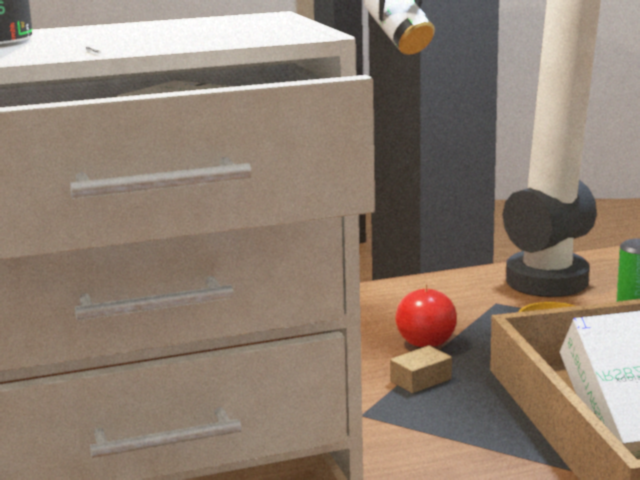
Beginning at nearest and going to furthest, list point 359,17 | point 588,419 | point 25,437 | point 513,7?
point 25,437
point 588,419
point 359,17
point 513,7

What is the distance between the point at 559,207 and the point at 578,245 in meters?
2.392

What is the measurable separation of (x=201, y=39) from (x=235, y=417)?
0.316 m

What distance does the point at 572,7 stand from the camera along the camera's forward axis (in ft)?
4.939

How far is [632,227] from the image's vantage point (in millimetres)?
4100

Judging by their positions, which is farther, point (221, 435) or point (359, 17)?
point (359, 17)

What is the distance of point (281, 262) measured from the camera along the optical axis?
2.995ft

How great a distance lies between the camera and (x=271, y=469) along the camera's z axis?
1.049 metres

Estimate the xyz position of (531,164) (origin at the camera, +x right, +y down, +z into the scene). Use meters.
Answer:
(0.308, -0.110, 1.624)

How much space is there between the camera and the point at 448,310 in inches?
57.20

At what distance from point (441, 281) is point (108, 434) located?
2.902 ft

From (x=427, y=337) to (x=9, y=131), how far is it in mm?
815

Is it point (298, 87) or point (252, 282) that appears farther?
point (252, 282)

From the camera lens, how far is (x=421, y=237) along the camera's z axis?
2.637 meters

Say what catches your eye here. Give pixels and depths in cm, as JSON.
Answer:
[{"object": "box", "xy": [420, 369], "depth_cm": 135.4}]

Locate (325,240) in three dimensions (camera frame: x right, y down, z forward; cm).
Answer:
(0.5, 0.0, 91.9)

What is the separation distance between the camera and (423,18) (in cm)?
177.1

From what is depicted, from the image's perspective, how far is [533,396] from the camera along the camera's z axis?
1.269 meters
